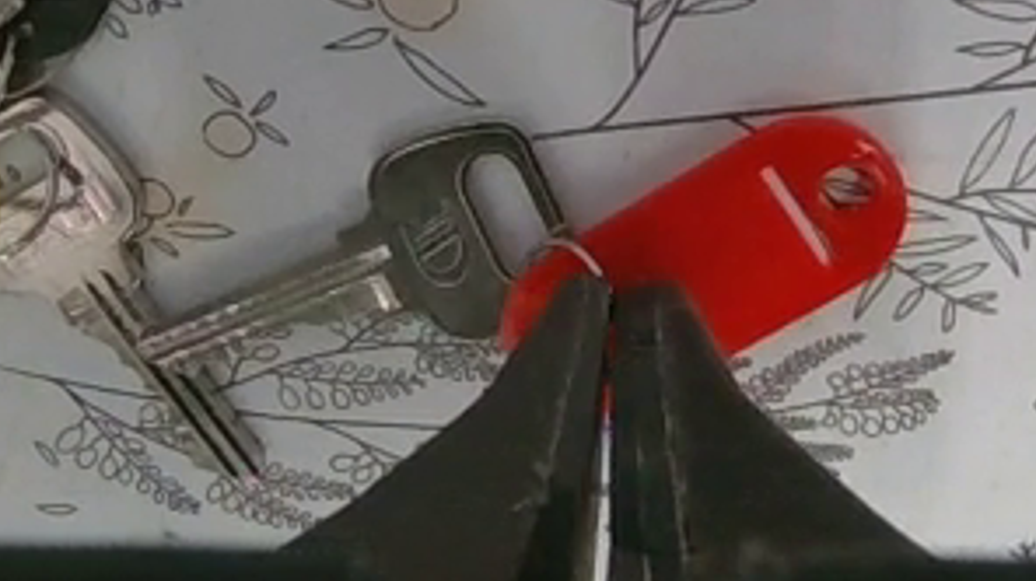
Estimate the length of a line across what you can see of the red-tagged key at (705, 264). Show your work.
Real span: about 2.0 cm
Endpoints: (663, 186), (750, 346)
Apparent span = sqrt((750 - 663)^2 + (346 - 186)^2) = 182 px
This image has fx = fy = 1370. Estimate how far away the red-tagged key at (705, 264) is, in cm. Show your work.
Distance from the camera = focal length * real span / apparent span = 1370 * 2.0 / 182 = 15.1 cm
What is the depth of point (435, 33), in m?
0.15
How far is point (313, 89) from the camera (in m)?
0.15
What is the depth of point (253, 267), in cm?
15.7
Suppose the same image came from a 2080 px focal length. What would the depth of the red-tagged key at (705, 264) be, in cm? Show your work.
Distance from the camera = focal length * real span / apparent span = 2080 * 2.0 / 182 = 22.9 cm
